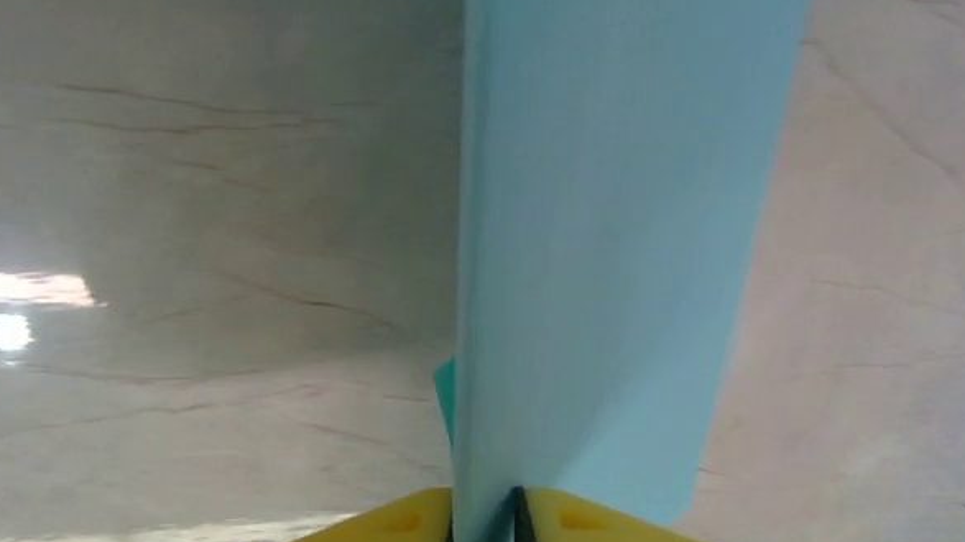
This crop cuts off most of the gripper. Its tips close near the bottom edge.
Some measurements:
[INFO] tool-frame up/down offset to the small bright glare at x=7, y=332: up 1.0 inches
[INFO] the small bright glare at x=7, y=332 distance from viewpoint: 3.6 inches
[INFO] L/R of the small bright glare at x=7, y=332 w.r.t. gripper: left
